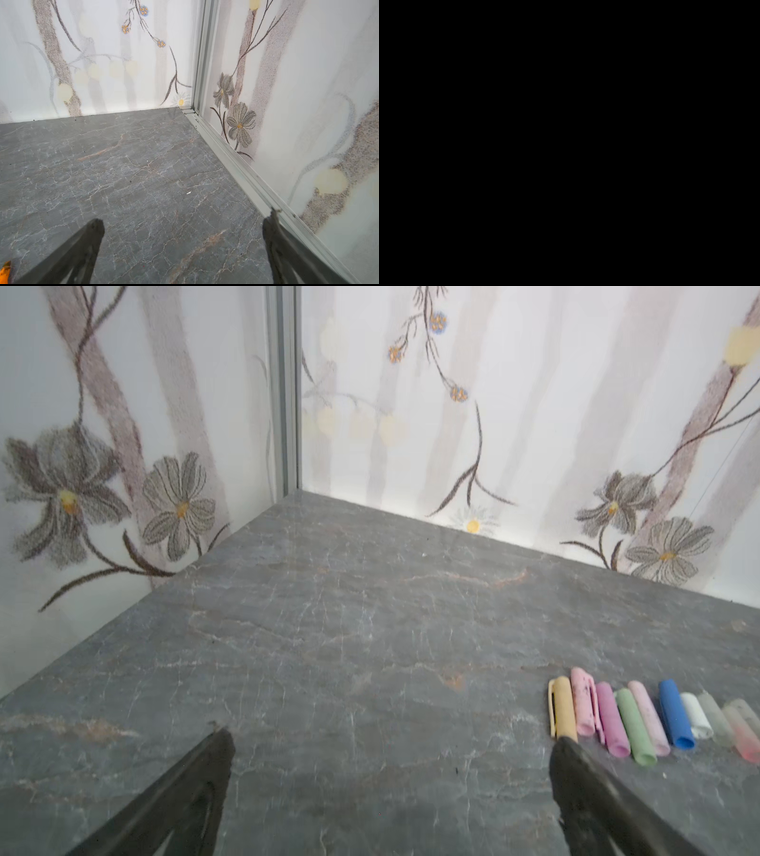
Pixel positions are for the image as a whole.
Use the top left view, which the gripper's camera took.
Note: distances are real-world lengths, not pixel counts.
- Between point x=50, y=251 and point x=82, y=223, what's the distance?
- 38 mm
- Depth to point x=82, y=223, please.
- 212 mm
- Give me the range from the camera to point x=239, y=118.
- 408 mm
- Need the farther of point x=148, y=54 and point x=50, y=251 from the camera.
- point x=148, y=54
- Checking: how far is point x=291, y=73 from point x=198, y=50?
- 299 mm
